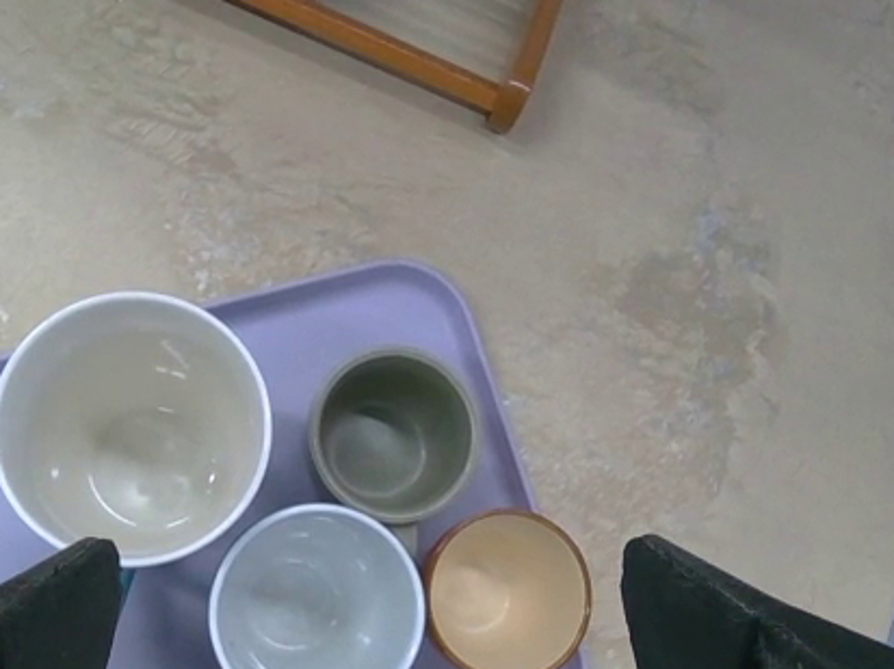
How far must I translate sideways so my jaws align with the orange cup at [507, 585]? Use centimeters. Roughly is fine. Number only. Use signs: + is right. 6
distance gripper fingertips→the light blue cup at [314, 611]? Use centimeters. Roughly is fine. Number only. 20
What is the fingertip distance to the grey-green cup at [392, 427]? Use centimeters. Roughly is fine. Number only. 22
